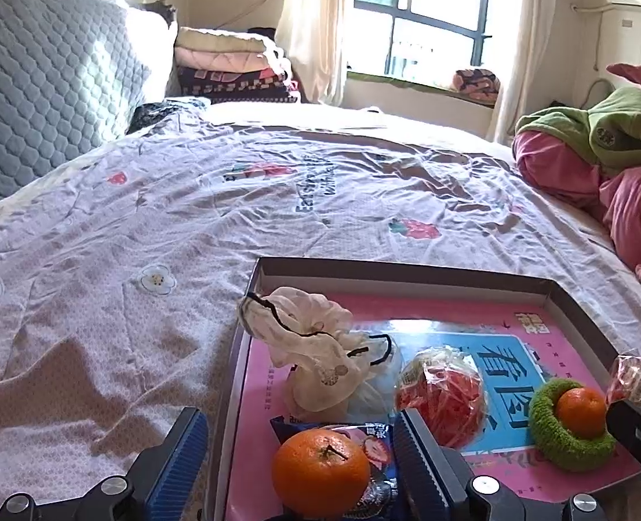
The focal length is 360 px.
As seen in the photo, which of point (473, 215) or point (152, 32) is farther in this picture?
point (152, 32)

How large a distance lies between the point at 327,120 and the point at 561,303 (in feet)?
3.31

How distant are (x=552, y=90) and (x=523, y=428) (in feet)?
11.26

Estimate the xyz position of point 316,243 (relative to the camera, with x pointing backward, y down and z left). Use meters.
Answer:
(-0.397, -0.019, 0.005)

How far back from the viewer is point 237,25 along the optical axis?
7.121 ft

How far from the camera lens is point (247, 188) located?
502 mm

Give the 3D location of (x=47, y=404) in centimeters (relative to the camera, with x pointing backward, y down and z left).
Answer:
(-17.0, 8.6, 17.9)

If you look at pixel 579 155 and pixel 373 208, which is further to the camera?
pixel 579 155

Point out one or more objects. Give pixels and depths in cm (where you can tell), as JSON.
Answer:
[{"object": "dark-rimmed tray", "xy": [425, 270], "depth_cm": 31.7}, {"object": "snack packet", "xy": [367, 496], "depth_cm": 12.7}, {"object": "white drawstring pouch", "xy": [309, 352], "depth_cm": 16.7}, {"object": "orange", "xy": [321, 472], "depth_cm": 11.2}, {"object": "green ring", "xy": [570, 438]}]

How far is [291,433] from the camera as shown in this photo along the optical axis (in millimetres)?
159

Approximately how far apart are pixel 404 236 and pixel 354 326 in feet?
0.65

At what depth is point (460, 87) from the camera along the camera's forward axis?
255.3 cm

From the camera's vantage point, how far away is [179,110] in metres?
0.88

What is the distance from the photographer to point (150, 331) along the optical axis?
0.24 metres

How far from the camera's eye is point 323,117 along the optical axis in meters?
1.19

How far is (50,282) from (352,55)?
11.121 feet

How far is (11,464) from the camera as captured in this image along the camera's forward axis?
0.12 metres

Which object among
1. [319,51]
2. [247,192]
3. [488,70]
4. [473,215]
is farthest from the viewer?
[488,70]
